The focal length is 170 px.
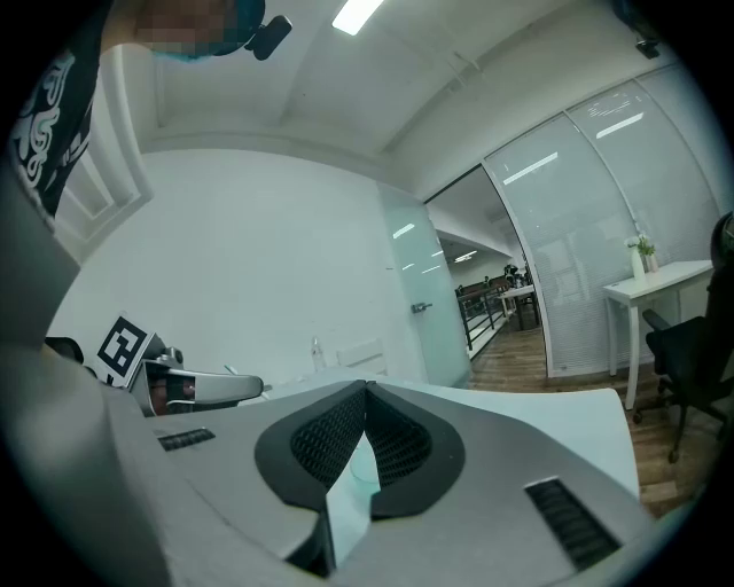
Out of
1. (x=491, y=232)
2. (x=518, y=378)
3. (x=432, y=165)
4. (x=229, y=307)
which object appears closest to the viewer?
(x=229, y=307)

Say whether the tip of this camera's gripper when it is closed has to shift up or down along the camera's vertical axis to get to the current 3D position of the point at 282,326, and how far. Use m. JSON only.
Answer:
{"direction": "down", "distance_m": 0.137}

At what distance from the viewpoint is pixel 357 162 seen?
192.9cm

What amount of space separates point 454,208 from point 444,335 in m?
1.829

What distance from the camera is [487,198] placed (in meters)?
1.949

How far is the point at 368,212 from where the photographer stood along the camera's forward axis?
1.541 meters

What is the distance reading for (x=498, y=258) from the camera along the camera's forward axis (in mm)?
2803

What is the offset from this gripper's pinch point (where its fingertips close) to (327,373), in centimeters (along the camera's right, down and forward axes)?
(-21.4, 39.3, 79.9)

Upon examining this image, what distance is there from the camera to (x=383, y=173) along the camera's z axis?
218.4 centimetres

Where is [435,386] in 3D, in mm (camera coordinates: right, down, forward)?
(216, 298, 492)

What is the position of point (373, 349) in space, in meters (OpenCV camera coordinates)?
(0.044, 0.400, 1.208)

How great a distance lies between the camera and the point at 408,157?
6.886 feet

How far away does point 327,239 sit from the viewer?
1.238m

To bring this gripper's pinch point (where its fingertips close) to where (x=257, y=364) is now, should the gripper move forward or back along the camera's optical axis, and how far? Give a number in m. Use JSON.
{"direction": "forward", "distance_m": 0.706}

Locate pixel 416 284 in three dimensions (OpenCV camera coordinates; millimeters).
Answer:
(456, -77, 1556)

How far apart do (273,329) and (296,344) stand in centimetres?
15.8

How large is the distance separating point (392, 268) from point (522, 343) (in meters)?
2.488

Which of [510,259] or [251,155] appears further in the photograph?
[510,259]

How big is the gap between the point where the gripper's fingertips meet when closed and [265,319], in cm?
97.6

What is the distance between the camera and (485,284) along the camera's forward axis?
3.091m

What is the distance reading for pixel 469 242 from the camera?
2780mm

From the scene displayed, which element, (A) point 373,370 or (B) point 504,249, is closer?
(A) point 373,370

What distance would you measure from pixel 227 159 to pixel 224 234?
27.69 inches

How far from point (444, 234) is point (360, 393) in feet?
9.291

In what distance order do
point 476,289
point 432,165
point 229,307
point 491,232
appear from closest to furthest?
1. point 229,307
2. point 432,165
3. point 491,232
4. point 476,289

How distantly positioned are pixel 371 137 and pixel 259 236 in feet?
6.994
